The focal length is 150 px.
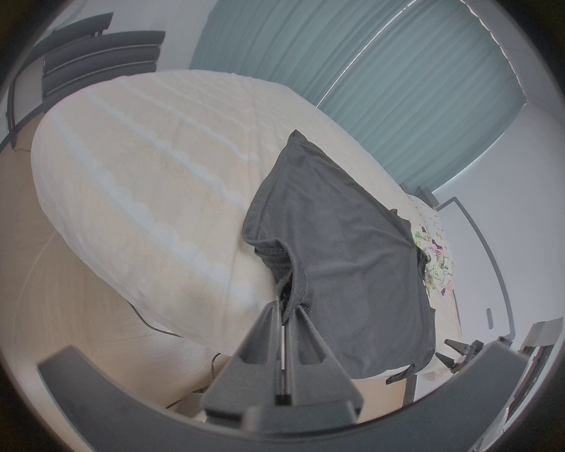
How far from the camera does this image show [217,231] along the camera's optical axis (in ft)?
0.433

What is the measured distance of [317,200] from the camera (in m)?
0.239

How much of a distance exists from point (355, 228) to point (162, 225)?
0.273m

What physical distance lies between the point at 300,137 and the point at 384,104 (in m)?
1.509

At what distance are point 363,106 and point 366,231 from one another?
1.558 m

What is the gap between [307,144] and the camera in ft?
1.077

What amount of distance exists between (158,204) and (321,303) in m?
0.184

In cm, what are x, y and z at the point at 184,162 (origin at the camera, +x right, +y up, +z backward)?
(-10.7, 7.0, -14.5)

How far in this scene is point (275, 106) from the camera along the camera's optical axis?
1.414 feet

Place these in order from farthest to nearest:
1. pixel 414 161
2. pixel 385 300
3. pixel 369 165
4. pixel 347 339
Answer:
pixel 414 161 > pixel 369 165 > pixel 385 300 > pixel 347 339

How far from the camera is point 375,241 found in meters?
0.277

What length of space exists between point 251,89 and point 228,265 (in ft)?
2.062

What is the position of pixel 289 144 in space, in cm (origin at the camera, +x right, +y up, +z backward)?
(1.5, 16.4, -28.6)

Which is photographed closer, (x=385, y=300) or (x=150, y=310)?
(x=150, y=310)

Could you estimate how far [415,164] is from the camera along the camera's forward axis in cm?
131.9

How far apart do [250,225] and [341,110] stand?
165.8 centimetres

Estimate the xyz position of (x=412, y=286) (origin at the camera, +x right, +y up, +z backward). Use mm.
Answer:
(316, -146, -286)

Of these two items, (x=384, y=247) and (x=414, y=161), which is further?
(x=414, y=161)

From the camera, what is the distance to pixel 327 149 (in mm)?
430

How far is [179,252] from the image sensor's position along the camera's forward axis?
0.350 ft

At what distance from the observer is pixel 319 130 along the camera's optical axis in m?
0.526

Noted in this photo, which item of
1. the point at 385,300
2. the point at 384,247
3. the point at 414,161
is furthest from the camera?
the point at 414,161

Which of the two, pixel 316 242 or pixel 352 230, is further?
pixel 352 230
